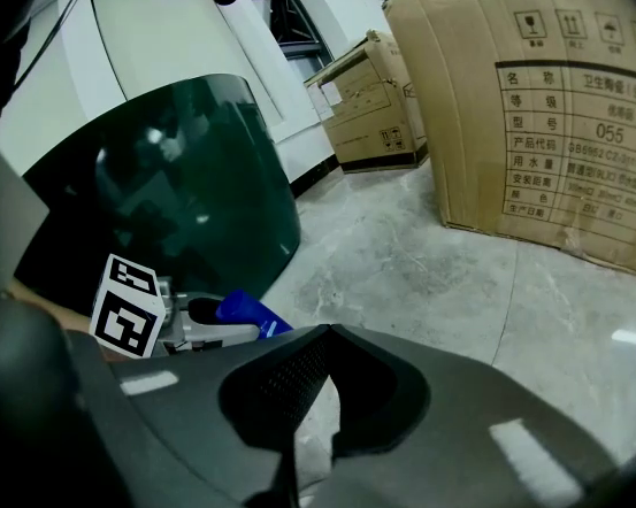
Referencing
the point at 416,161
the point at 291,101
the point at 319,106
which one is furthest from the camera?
the point at 291,101

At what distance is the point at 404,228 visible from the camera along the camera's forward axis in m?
0.39

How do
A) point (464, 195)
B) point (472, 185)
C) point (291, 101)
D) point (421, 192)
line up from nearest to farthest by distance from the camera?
point (472, 185) < point (464, 195) < point (421, 192) < point (291, 101)

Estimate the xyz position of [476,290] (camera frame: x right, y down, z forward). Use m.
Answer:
(0.252, 0.064, 0.214)

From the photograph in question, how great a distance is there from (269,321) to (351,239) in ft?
1.02

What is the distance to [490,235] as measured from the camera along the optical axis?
0.813ft

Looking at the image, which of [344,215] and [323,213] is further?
[323,213]

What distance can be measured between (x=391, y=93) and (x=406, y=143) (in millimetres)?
191

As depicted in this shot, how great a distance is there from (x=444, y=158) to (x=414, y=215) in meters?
0.20

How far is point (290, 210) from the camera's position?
50.7 centimetres

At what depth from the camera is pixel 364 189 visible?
25.80 inches

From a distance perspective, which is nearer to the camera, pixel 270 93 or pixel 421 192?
pixel 421 192

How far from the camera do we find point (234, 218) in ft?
1.23

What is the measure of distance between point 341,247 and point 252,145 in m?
0.34

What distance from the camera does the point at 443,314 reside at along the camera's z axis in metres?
0.22

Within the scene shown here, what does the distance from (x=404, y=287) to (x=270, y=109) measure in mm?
1253

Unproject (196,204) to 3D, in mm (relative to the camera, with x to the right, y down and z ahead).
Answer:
(-248, -96, 309)

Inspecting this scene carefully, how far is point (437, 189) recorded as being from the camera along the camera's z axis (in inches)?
11.03

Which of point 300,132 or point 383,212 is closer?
point 383,212

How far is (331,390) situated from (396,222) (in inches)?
15.58

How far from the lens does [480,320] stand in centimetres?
18.5

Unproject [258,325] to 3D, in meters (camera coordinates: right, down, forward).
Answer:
(-0.080, 0.096, 0.223)

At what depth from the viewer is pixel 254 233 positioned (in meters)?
0.42
